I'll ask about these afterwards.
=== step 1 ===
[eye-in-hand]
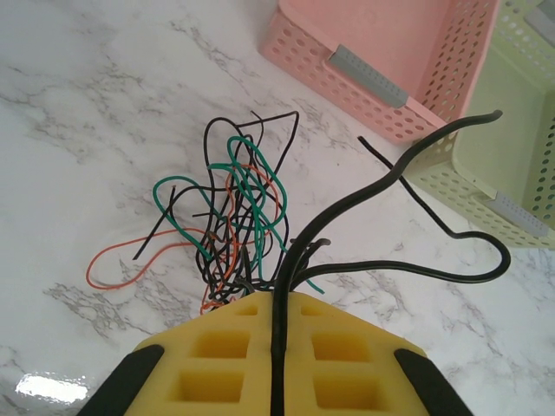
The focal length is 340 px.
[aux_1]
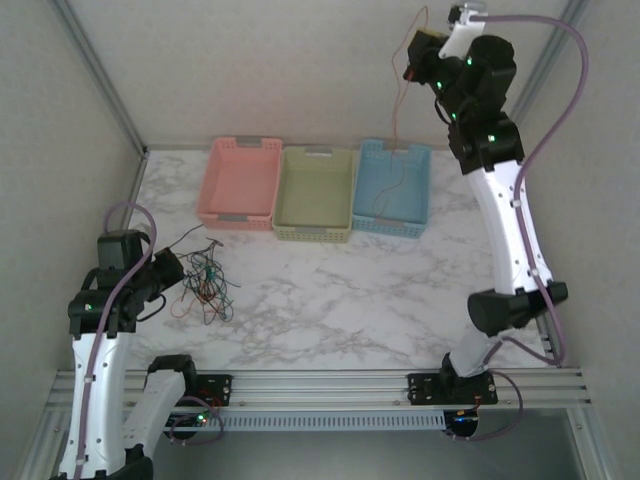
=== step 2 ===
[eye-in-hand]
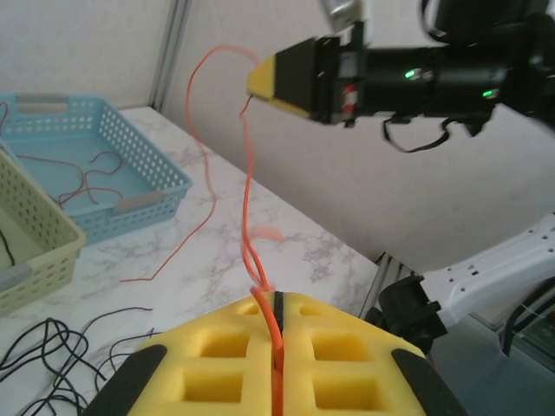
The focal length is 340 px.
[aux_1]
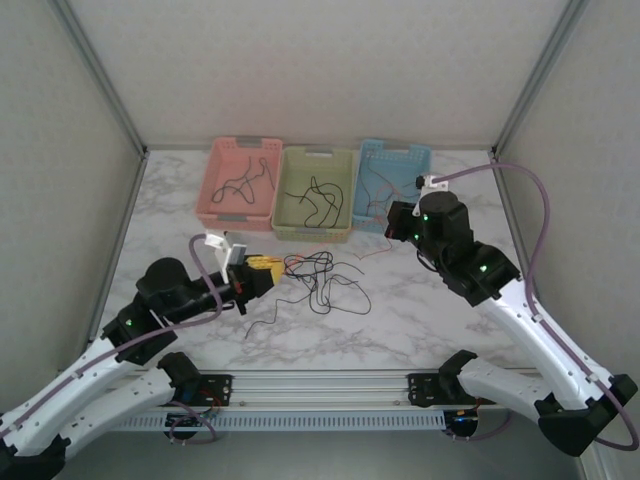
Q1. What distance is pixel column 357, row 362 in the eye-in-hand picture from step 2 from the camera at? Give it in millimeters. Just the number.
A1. 60

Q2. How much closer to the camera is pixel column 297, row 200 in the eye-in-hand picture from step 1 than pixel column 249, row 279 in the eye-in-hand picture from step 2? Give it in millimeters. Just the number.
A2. 208

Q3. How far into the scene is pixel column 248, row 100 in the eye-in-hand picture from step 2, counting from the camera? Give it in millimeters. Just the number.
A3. 787

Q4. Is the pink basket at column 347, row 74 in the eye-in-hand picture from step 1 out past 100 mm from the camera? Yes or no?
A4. yes

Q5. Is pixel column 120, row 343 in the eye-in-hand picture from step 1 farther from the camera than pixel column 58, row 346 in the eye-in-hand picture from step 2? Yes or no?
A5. no

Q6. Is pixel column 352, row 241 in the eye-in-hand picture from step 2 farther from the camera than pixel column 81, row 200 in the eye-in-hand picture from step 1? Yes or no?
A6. yes

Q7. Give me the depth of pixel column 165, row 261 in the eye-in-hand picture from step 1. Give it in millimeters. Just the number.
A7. 294

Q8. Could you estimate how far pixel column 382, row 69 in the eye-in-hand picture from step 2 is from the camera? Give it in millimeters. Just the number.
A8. 256

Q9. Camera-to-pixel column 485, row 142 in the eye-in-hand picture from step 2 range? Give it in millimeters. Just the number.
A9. 635

